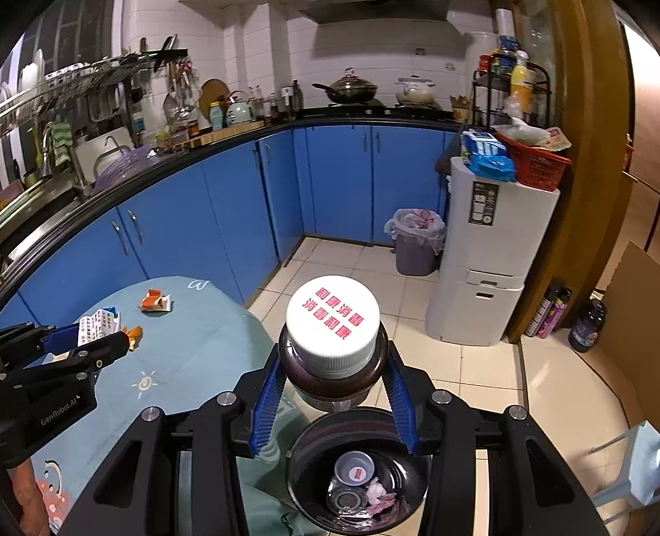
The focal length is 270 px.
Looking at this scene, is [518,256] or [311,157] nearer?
[518,256]

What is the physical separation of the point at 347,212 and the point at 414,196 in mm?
417

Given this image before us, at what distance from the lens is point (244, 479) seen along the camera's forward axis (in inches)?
8.84

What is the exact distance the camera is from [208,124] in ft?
4.450

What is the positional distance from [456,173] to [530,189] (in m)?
0.229

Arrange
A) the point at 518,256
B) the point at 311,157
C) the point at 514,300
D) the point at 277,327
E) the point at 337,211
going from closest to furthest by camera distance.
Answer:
the point at 518,256, the point at 514,300, the point at 277,327, the point at 311,157, the point at 337,211

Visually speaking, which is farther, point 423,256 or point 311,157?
point 311,157

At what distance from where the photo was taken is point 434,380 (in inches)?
34.31

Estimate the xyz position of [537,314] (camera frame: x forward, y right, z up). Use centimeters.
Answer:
(84.0, 86.9, -18.3)

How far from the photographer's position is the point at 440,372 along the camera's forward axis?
896 mm

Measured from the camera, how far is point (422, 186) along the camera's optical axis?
4.290 ft

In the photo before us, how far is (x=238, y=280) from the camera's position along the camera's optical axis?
1.159 m

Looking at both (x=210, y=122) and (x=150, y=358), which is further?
(x=210, y=122)

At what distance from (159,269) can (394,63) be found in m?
1.796

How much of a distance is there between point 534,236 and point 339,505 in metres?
0.915

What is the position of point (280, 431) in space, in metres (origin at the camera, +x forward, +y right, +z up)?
(0.368, -0.083, -0.268)

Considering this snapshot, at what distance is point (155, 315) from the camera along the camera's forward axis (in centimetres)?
39.9

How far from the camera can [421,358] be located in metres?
0.964

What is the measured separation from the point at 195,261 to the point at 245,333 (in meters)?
0.655

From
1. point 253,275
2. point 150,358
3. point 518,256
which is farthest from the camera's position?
point 253,275

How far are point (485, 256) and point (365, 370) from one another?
2.715ft

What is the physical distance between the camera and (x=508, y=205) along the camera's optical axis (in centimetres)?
62.0

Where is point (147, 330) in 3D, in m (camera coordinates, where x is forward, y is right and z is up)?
(0.368, -0.317, -0.104)
